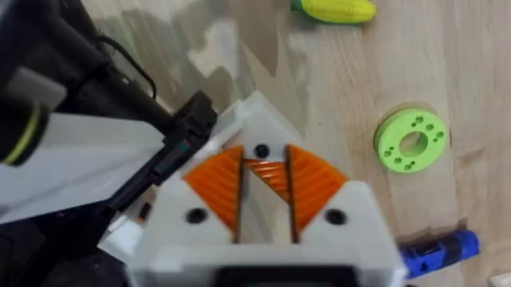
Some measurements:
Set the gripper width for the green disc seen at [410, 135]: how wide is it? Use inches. It's about 3.4 in across.
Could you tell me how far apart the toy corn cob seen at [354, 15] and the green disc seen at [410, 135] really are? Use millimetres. Around 184 mm, point to point.
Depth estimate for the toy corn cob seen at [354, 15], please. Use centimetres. 31.0 cm.
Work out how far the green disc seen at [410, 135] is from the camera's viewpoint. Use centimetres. That's 39.4 cm.
